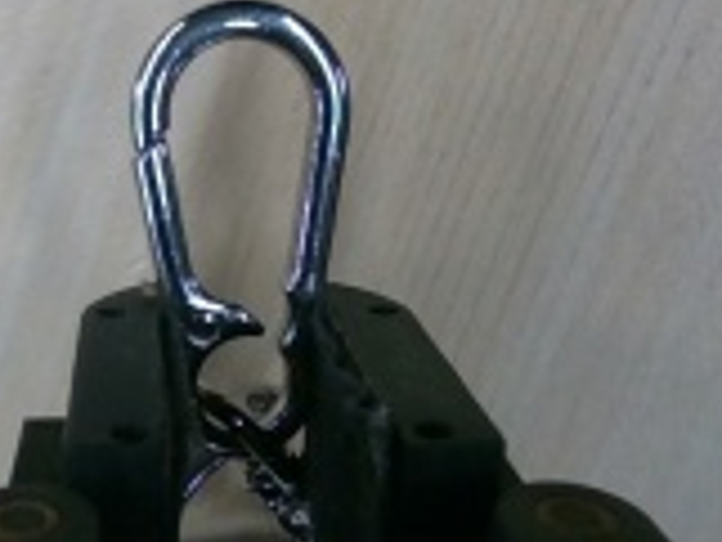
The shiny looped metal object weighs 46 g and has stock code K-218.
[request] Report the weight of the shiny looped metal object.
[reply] 46 g
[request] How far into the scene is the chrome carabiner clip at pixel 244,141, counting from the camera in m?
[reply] 0.121 metres
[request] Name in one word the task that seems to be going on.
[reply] Grasping
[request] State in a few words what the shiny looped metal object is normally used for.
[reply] Clipping things together
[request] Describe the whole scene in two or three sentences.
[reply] A shiny silver carabiner stands upright between two dark gripper jaws, with what looks like a bit of chain or other metal hardware at its lower end. Behind it is a plain, pale surface with a faint wood-like grain. The image is somewhat blurry.
